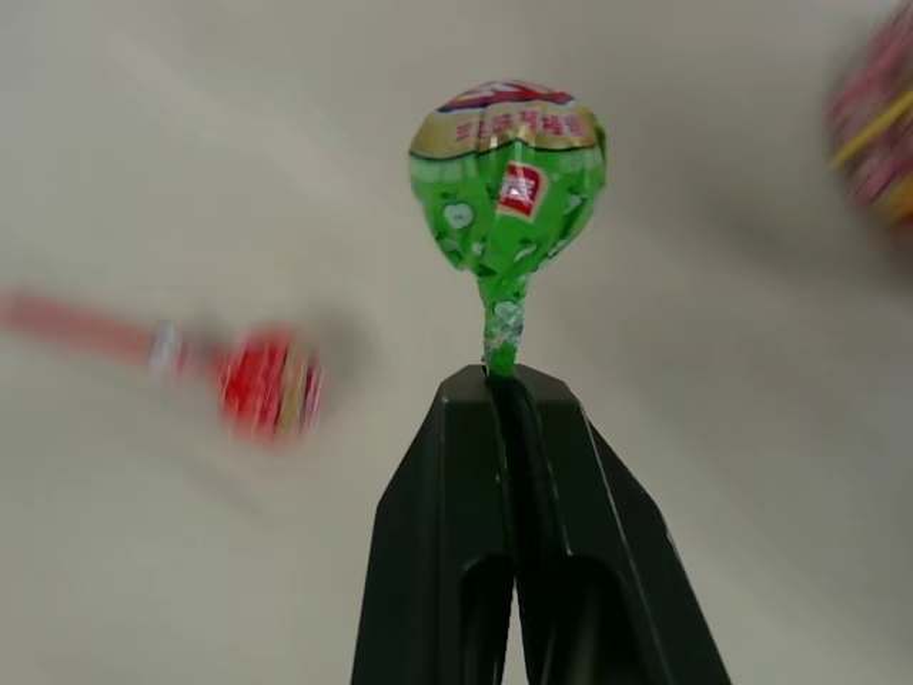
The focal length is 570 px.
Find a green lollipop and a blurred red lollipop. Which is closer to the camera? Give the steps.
Green lollipop: at (508, 164), depth ≈ 8.6 cm
Blurred red lollipop: at (268, 384), depth ≈ 17.6 cm
Compare the depths: 8.6 < 17.6
Closer to the camera: green lollipop
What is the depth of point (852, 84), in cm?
21.4
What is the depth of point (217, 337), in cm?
19.1
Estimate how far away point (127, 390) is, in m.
0.18
